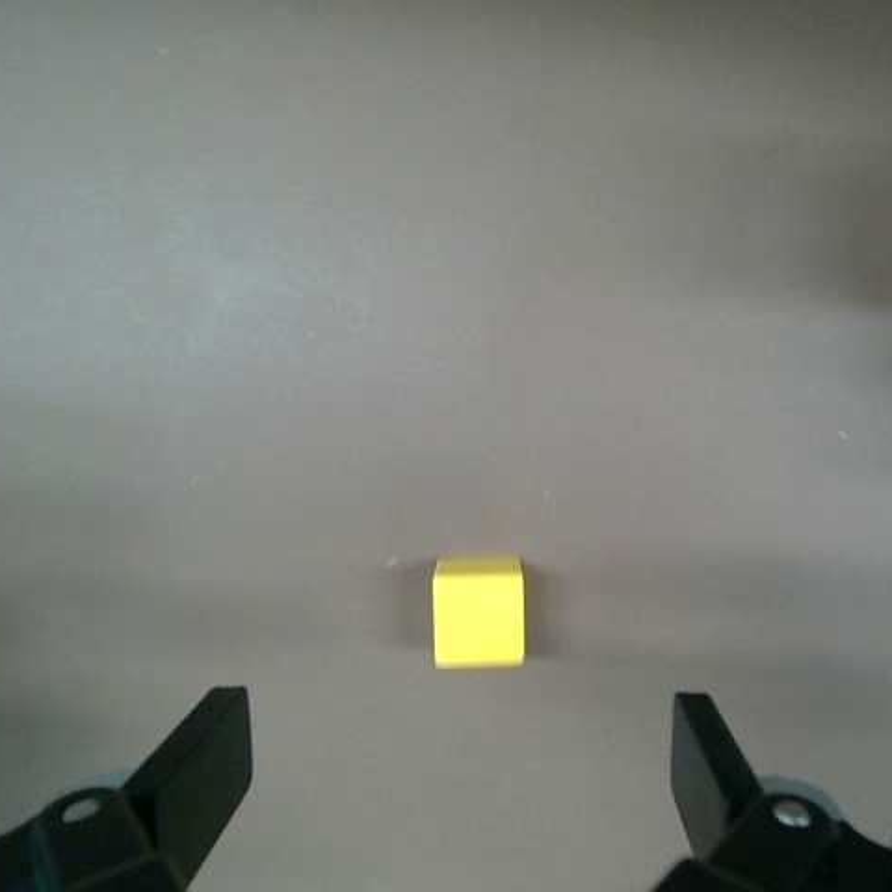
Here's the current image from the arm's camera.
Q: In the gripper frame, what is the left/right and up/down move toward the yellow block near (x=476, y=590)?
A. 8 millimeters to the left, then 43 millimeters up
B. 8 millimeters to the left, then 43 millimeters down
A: B.
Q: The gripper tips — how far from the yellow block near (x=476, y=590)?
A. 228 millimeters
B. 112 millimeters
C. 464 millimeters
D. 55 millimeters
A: A.
